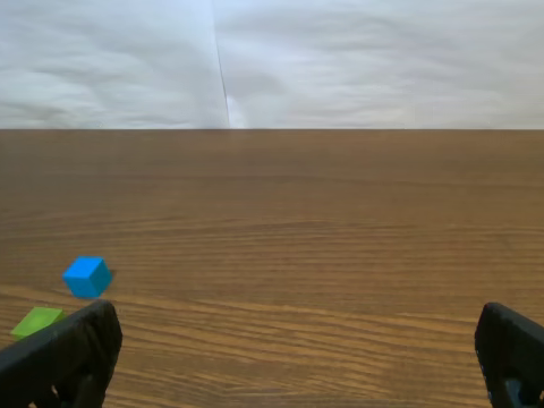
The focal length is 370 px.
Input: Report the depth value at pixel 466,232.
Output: In camera coordinates, pixel 466,232 has a depth of 14.7 inches.
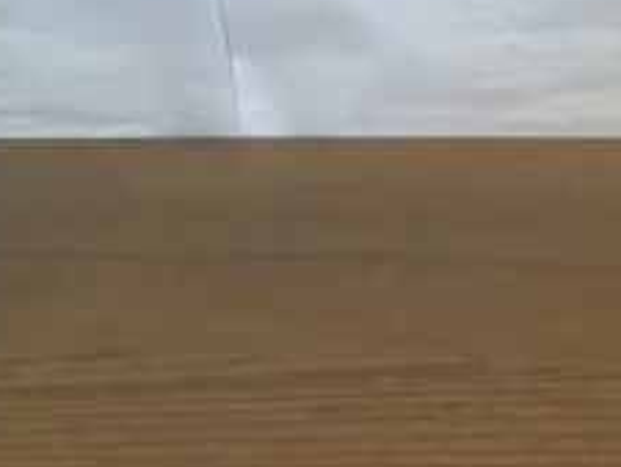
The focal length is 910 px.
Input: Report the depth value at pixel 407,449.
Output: In camera coordinates, pixel 407,449 has a depth of 14.3 inches.
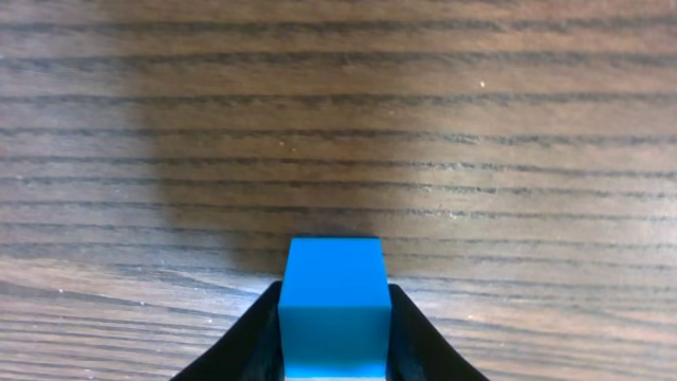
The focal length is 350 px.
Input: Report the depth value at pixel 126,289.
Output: In camera coordinates, pixel 126,289 has a depth of 4.3 inches.
